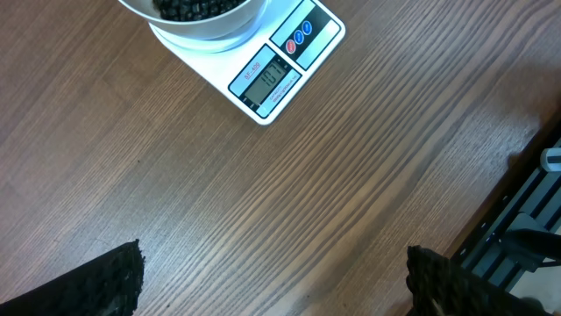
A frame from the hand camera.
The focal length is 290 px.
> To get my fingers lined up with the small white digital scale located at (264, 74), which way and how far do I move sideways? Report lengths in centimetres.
Best guess: 2.0 cm to the left.
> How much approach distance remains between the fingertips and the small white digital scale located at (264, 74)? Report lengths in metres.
The small white digital scale located at (264, 74): 0.256 m.
